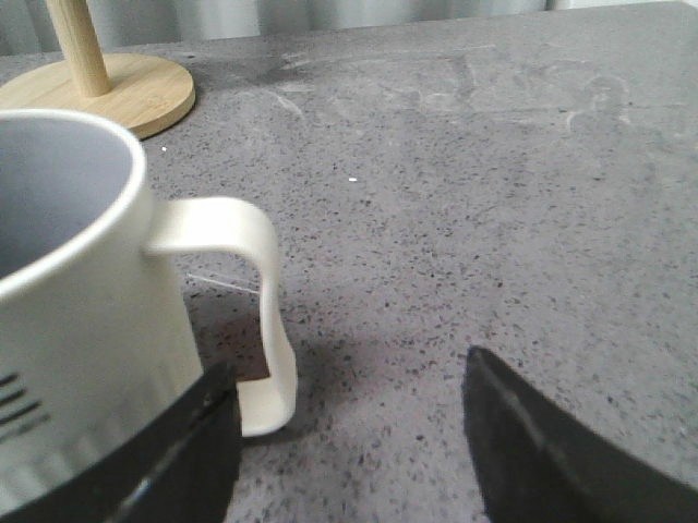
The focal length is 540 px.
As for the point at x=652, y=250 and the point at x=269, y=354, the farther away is the point at x=652, y=250.
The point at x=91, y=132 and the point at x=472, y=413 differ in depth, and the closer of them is the point at x=472, y=413.
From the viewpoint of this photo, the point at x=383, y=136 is 33 cm away.
